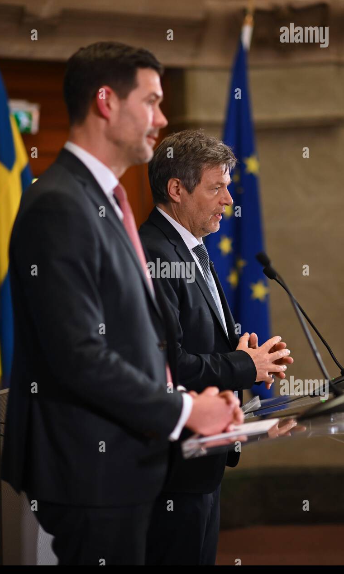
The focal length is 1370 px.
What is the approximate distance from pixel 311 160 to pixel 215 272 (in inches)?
187

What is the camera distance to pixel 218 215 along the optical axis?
4224 millimetres

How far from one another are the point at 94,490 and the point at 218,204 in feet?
5.76

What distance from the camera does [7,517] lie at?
4.21 m

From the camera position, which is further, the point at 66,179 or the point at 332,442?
the point at 332,442

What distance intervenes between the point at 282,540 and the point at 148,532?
4.96 m

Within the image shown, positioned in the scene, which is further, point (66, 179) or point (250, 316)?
point (250, 316)

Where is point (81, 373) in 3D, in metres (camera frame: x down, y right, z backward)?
(0.15, -0.16, -2.40)

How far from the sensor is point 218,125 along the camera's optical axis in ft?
29.1

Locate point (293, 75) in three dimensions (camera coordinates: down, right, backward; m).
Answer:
(-1.38, 0.79, -8.94)

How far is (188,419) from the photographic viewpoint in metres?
2.60

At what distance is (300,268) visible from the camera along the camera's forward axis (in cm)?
915

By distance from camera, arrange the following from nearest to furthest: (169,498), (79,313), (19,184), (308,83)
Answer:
(79,313), (169,498), (19,184), (308,83)

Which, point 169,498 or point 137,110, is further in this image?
point 169,498

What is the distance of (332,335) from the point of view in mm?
9187

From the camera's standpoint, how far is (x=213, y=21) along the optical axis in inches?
339

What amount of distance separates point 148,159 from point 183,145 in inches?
54.3

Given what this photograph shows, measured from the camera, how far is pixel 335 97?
895cm

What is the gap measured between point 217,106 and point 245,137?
0.67 m

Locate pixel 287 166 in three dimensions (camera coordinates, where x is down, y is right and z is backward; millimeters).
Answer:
(-799, 767, -9113)

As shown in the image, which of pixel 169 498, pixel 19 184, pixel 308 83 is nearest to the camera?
pixel 169 498

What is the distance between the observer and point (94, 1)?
312 inches

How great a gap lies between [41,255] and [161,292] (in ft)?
2.03
